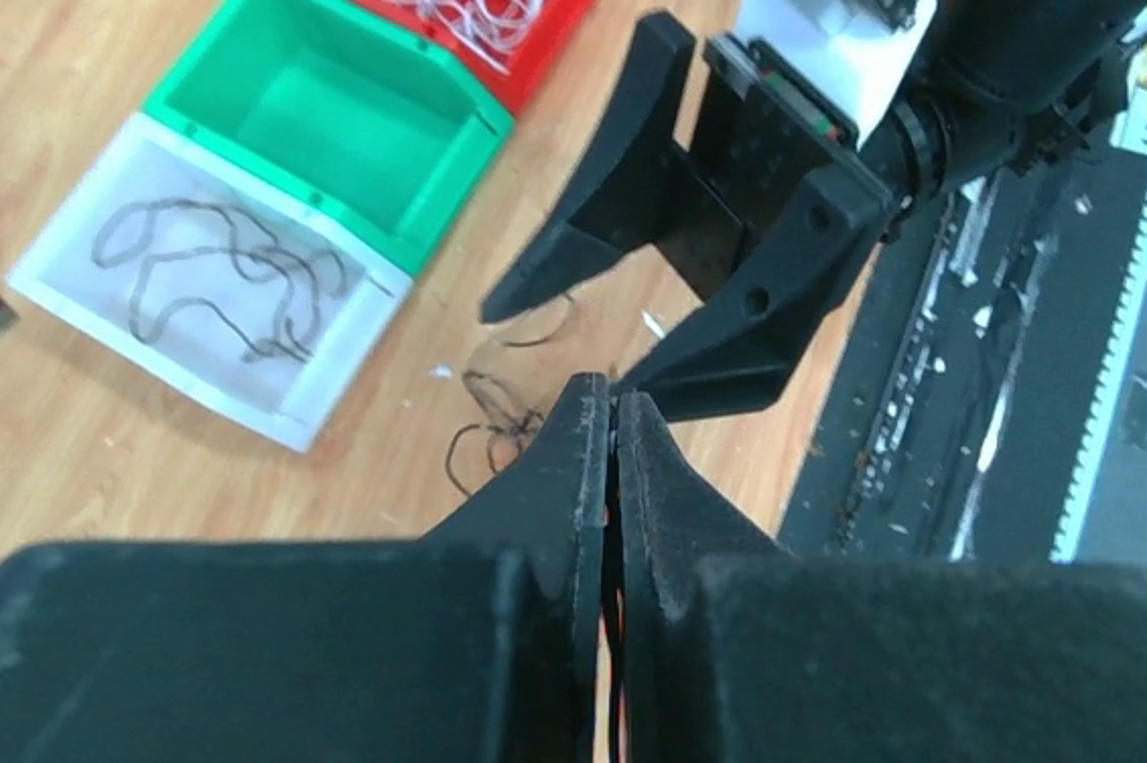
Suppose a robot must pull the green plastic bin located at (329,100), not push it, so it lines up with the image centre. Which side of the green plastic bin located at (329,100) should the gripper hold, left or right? right
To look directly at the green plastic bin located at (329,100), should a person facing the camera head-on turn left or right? right
